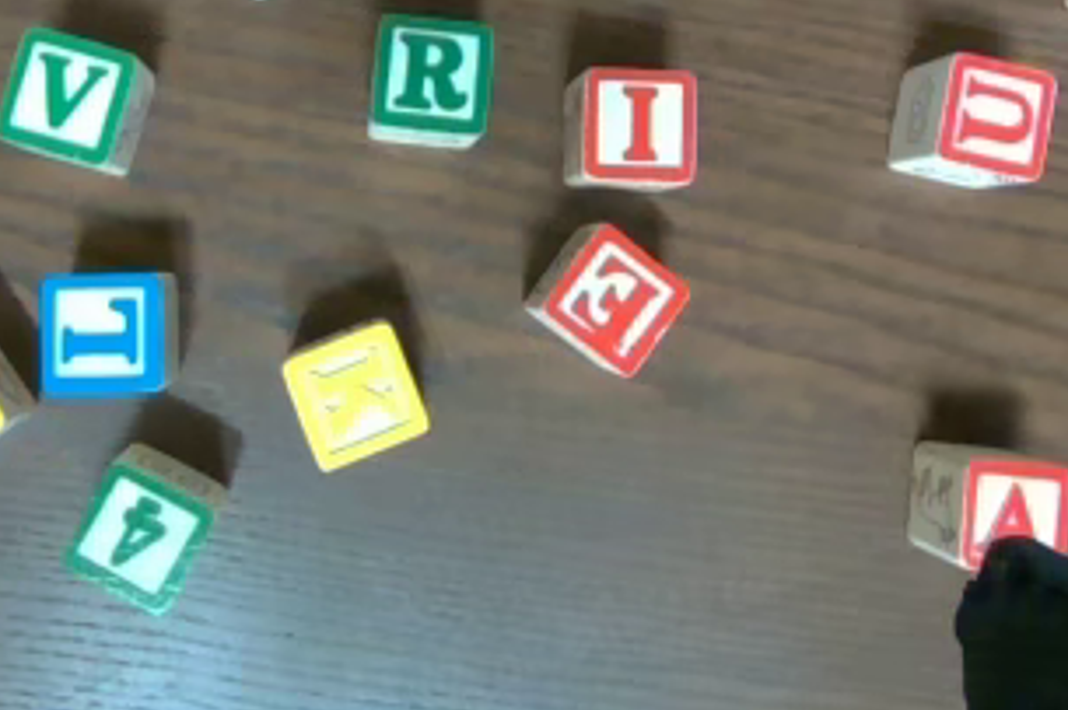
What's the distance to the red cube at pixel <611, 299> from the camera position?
11.7 inches

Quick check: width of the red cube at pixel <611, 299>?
1.3 inches

